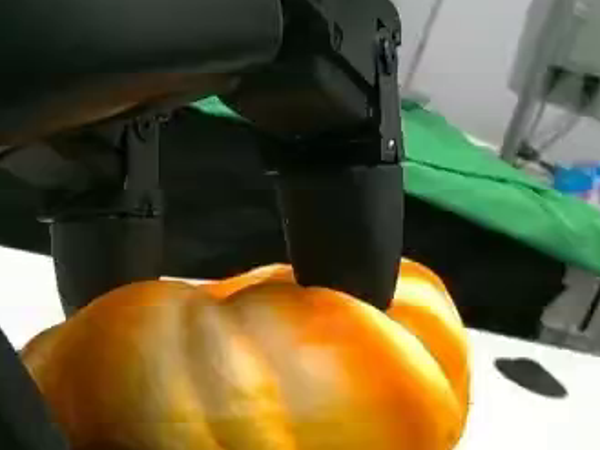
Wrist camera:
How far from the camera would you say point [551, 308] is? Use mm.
908 mm.

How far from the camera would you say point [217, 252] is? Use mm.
725 mm.

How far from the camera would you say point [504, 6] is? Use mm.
2101 mm.

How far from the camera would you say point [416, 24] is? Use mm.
2106 mm.

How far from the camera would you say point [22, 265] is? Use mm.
448 mm.

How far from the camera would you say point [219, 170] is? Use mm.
720 mm.

